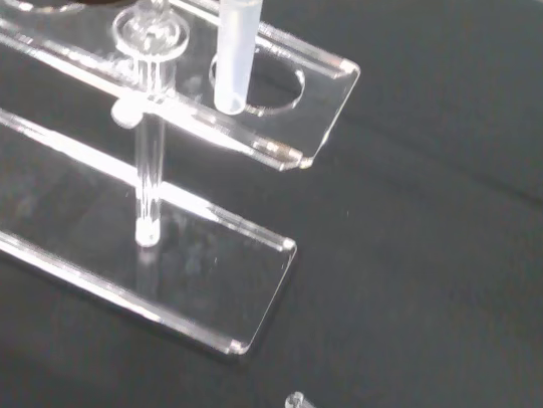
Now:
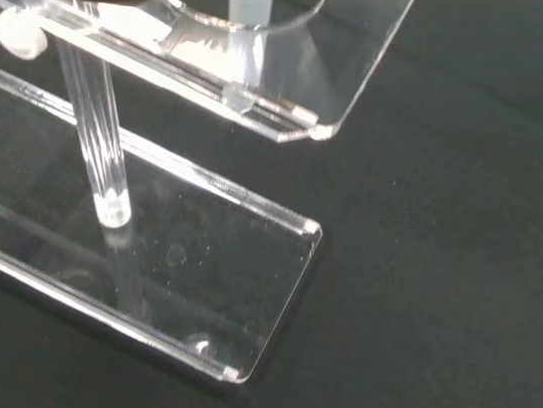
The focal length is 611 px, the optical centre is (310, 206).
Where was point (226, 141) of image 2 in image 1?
[223, 185]
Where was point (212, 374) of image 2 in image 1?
[221, 349]
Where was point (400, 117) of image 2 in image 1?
[351, 166]
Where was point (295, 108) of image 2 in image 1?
[290, 149]
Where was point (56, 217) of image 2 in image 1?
[104, 240]
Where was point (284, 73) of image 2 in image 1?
[282, 133]
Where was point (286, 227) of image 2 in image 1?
[270, 245]
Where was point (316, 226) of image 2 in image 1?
[292, 243]
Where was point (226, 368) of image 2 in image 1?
[231, 344]
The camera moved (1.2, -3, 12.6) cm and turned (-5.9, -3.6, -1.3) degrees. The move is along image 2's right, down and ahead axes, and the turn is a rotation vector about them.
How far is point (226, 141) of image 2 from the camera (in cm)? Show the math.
Match in image 1: (223, 185)
Lens distortion: small
Without the rotation = (223, 185) rotated by (5.9, 3.6, 1.3) degrees = (263, 120)
Disparity in x = 263 - 226 = 37 px
Pixels from centre = 263 - 310 = -47 px
Depth = (focal length * move right - pixels from centre * move ahead) / disparity = (611 * 1.2 - (-47) * 12.6) / 37 = (733.2 - (-592.2)) / 37 = 1325.4 / 37 = 35.8 cm
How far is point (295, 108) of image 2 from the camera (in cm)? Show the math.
Match in image 1: (290, 149)
Lens distortion: small
Without the rotation = (290, 149) rotated by (5.9, 3.6, 1.3) degrees = (330, 85)
Disparity in x = 330 - 295 = 35 px
Pixels from centre = 330 - 310 = 20 px
Depth = (focal length * move right - pixels from centre * move ahead) / disparity = (611 * 1.2 - 20 * 12.6) / 35 = (733.2 - 252) / 35 = 481.2 / 35 = 13.7 cm
